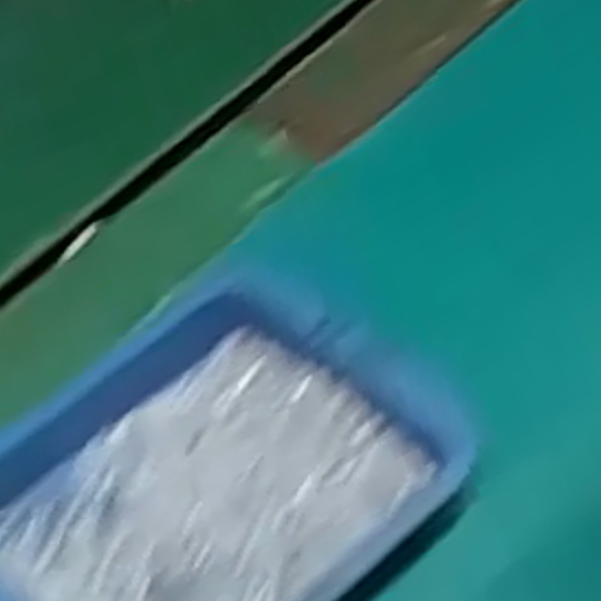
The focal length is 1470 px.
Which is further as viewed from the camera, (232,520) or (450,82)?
(450,82)

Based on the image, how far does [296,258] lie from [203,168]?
2.99 inches

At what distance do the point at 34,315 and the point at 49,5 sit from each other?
0.669 ft

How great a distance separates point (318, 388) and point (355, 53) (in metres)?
0.19

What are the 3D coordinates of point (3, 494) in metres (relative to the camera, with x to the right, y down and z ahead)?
(-0.099, 0.065, 0.484)

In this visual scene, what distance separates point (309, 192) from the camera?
22.14 inches

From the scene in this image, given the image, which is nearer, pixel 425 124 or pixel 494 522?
pixel 494 522

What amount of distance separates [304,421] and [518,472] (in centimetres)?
7.2

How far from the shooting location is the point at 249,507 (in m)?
0.47

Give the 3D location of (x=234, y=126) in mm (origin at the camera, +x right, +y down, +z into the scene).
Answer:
(-27, -72, 604)

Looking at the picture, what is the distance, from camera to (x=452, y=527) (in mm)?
466

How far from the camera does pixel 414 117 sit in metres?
0.60

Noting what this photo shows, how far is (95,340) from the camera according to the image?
1.765 ft

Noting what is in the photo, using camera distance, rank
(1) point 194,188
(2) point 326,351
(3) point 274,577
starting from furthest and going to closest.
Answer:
(1) point 194,188
(2) point 326,351
(3) point 274,577

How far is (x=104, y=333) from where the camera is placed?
53.9cm

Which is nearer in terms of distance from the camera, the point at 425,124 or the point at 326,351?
the point at 326,351

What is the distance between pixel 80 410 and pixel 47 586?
0.211ft

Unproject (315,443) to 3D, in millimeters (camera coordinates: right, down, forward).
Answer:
(5, 48, 488)

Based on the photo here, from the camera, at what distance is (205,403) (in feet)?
1.65

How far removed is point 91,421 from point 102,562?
0.175ft

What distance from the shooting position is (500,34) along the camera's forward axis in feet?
2.09

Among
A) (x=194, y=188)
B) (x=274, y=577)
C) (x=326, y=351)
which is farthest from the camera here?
(x=194, y=188)

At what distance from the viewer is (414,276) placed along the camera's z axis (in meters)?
0.53
